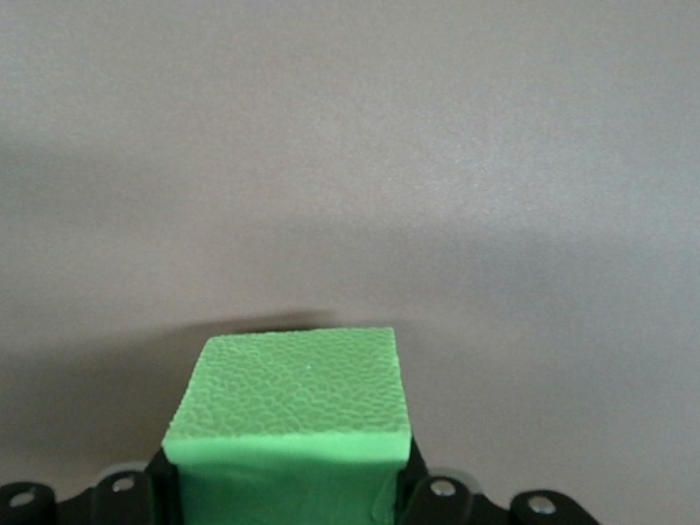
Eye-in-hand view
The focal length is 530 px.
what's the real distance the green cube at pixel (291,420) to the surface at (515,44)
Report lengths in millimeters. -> Around 163 millimeters.
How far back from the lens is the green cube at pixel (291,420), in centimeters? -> Around 12.5 centimeters.
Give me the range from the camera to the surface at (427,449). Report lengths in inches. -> Around 8.8 inches.
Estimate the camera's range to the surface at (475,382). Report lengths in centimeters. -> Around 22.3 centimeters.
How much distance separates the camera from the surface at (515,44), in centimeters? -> Around 20.2 centimeters.
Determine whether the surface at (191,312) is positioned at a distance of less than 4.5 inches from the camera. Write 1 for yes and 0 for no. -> 0
